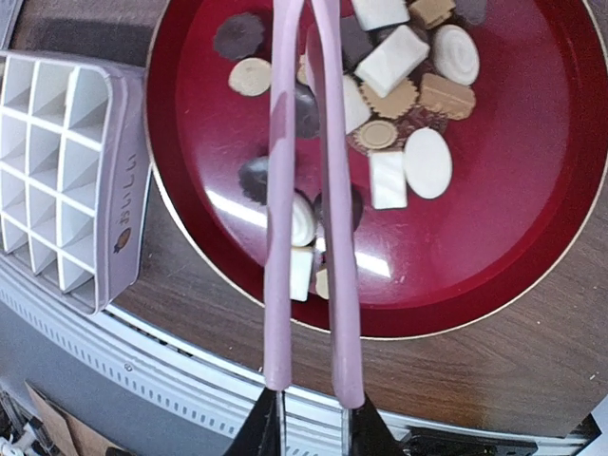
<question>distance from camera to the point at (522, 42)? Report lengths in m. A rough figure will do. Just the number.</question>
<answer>0.15</answer>
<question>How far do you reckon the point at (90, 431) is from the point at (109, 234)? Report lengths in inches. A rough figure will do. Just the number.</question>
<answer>18</answer>
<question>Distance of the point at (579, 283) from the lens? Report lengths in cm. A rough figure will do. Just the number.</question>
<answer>20</answer>
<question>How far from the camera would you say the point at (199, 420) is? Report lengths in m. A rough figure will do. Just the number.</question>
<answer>0.31</answer>
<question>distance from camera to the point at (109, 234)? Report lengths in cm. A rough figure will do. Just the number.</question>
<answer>19</answer>
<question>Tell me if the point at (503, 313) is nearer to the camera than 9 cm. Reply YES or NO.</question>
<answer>NO</answer>
